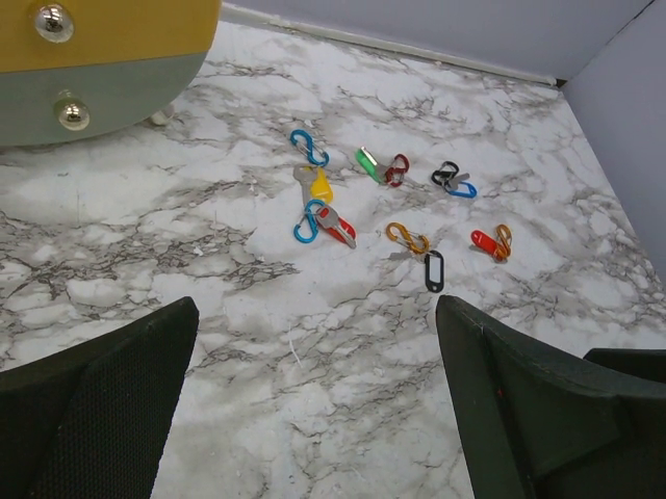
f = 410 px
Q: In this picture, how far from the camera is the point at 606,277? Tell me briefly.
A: The point at 606,277 sits about 0.550m away.
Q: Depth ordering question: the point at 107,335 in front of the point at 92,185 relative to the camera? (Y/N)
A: Y
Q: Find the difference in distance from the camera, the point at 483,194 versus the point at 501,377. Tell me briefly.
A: By about 0.431m.
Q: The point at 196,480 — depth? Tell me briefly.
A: The point at 196,480 sits about 0.283m away.
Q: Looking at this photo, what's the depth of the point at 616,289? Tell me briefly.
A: I'd say 0.548m.
